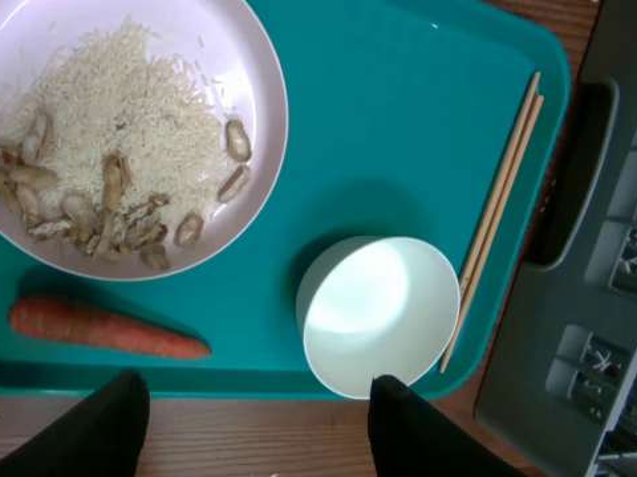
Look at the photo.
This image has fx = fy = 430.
Prompt: How far is the bowl @ (3,37) from where the fingertips are?
[1] 9.1in [2] 5.3in [3] 15.6in [4] 3.1in
Response: 1

Prompt: sideways move needed to align with the scrap-filled plate @ (109,84)?
[1] 3.3in to the left [2] 3.3in to the right
Response: 1

Prompt: Say how far the tool tip is from the carrot @ (51,318).
[1] 1.6in [2] 16.5in [3] 7.6in [4] 3.5in
Response: 3

Prompt: How far forward of the tool tip is the scrap-filled plate @ (109,84), along the tool axis?
[1] 11.5in [2] 7.2in
Response: 2

